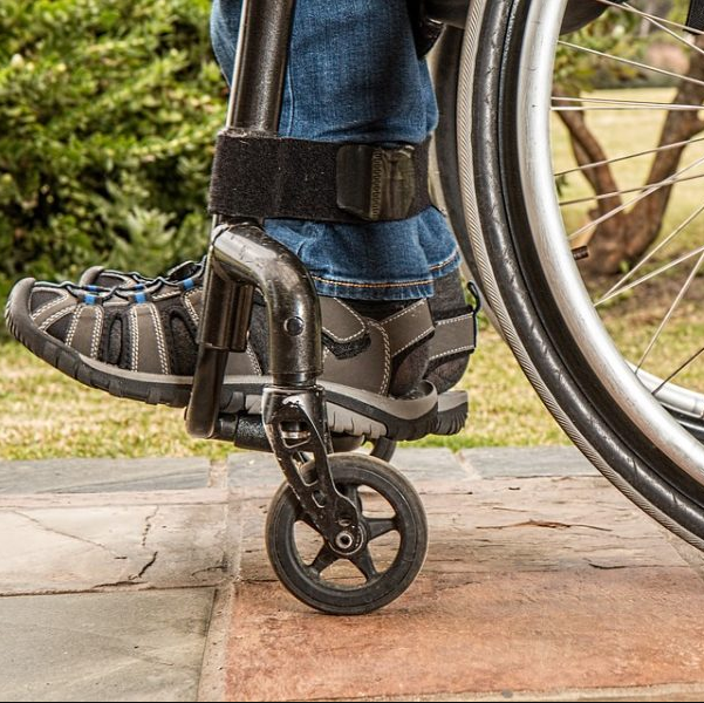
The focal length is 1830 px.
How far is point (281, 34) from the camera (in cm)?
123.6
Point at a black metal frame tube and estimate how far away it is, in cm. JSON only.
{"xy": [280, 299], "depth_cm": 120.2}
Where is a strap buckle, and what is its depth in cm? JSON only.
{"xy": [376, 182], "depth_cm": 132.1}
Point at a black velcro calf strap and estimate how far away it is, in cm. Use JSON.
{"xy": [315, 181], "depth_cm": 130.8}
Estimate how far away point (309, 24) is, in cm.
131.2
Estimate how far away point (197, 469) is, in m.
1.694
